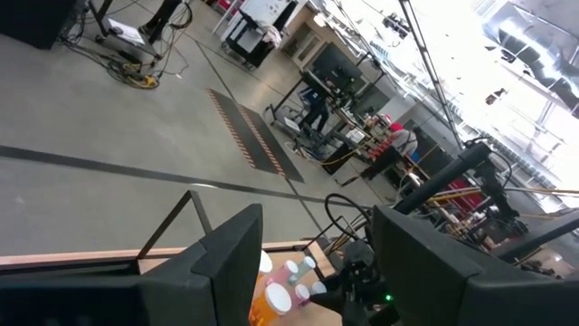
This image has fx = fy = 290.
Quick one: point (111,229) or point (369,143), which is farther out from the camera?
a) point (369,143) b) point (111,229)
a
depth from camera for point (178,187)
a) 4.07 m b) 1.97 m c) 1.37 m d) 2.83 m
b
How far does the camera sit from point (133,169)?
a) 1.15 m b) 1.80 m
b
